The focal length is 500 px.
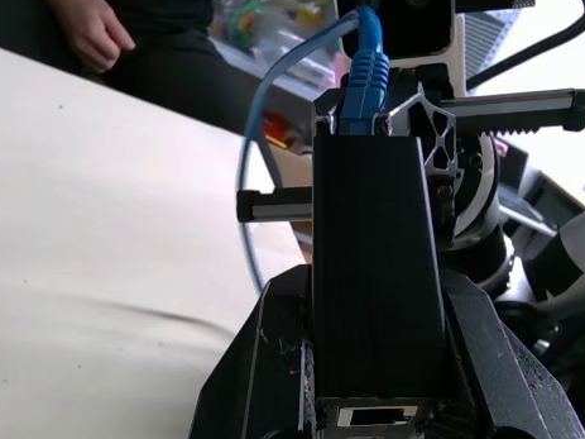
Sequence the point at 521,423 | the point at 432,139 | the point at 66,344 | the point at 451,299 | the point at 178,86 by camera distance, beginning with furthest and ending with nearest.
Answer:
1. the point at 178,86
2. the point at 66,344
3. the point at 432,139
4. the point at 451,299
5. the point at 521,423

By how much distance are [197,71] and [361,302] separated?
0.869 m

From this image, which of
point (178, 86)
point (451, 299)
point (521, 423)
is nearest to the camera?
point (521, 423)

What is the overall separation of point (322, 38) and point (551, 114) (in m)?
0.084

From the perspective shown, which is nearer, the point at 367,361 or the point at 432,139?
the point at 367,361

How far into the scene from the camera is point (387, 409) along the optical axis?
0.229ft

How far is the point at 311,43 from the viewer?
15.9 cm

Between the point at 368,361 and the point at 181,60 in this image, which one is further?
the point at 181,60

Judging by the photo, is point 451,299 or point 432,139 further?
point 432,139

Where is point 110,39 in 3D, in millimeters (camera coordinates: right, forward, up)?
(-291, 819, 288)

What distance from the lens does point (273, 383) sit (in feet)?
0.203

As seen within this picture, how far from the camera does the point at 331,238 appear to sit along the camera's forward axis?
79 mm

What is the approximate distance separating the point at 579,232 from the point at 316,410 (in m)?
0.329

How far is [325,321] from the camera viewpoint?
0.072 m

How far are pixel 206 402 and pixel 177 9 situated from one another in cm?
97.9

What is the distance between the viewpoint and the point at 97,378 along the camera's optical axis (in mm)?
265

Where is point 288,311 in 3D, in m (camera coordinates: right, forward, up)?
(-0.001, 0.075, -0.014)

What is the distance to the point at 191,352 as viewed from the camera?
1.025ft

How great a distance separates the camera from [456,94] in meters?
0.178

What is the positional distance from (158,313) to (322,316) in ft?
0.909

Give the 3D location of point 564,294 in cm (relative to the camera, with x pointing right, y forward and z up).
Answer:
(19.2, 34.0, -5.3)

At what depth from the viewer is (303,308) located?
0.076m

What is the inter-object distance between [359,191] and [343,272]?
0.016 metres
